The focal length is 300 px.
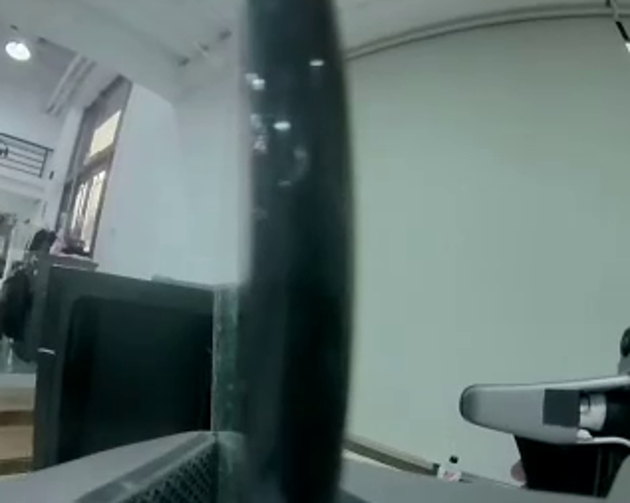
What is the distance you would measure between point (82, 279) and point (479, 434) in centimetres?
147.8

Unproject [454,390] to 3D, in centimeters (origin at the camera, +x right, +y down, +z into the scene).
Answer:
(61.6, 56.3, 122.3)

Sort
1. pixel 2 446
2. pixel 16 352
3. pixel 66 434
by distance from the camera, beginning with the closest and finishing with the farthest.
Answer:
pixel 66 434
pixel 2 446
pixel 16 352

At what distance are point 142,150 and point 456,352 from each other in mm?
2946

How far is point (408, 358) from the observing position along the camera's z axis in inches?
52.88

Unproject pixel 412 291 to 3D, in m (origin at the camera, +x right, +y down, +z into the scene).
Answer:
(0.446, 0.173, 1.408)

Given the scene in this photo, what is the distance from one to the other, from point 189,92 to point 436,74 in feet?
6.295

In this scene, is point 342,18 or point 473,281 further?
point 342,18

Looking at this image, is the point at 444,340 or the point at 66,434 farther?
the point at 444,340

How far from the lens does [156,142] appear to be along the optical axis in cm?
243.0

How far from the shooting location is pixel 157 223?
211.7 centimetres

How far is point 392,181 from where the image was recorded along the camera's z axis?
1564 millimetres

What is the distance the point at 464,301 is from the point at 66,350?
4.562ft

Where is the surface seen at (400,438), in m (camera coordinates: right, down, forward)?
(0.432, 0.824, 1.265)

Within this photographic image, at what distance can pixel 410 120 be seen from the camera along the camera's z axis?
1588 mm

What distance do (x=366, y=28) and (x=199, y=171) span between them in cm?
142.1

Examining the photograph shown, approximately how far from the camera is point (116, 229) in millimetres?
2474

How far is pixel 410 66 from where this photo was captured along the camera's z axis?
1650 mm

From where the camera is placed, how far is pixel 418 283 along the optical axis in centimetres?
140.2

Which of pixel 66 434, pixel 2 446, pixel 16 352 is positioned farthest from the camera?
pixel 16 352

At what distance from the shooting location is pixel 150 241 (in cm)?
212.9

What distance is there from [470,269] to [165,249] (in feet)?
6.121
